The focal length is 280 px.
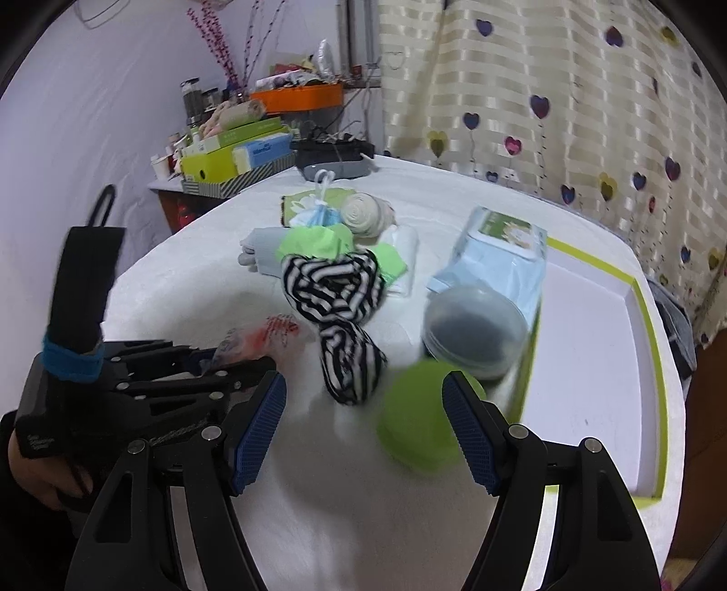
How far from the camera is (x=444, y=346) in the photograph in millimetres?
152

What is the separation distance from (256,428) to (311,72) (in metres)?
0.963

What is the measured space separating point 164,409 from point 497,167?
2.543 ft

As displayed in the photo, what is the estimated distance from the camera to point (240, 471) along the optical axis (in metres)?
0.062

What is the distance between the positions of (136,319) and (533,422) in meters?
0.406

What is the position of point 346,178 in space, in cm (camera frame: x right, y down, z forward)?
(-2.8, -24.2, 50.2)

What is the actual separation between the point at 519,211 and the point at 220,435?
19.46 inches

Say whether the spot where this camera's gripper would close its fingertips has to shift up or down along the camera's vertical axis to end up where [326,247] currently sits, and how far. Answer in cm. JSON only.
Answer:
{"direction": "up", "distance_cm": 8.7}

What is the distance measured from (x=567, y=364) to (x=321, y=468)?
0.215 m

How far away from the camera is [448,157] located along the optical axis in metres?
0.624

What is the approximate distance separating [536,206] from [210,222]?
0.582 meters

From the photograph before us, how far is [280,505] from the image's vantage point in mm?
135

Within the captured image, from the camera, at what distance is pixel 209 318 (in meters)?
0.252

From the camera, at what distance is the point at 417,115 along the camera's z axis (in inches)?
22.54

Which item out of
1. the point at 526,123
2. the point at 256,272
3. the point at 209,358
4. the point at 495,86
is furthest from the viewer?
the point at 526,123

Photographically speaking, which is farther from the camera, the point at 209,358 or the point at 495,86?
the point at 495,86

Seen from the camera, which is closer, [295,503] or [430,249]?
[295,503]

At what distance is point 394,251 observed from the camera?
26.9cm

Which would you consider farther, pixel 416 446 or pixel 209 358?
pixel 209 358

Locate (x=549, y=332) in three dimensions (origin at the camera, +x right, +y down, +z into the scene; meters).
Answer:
(0.176, 0.026, 0.219)

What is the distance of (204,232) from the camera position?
15.10 inches

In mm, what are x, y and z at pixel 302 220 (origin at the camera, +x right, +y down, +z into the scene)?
(-66, -95, 301)

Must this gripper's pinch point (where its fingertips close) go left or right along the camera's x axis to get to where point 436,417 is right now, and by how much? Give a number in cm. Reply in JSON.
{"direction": "right", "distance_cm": 3.4}

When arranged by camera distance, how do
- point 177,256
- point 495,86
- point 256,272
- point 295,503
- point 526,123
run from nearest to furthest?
point 295,503
point 256,272
point 177,256
point 495,86
point 526,123

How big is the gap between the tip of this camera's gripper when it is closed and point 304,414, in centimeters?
7.8

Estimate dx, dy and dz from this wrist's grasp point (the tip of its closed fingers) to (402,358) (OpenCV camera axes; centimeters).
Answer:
(3.1, 0.5, 8.5)

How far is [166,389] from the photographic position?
4.39 inches
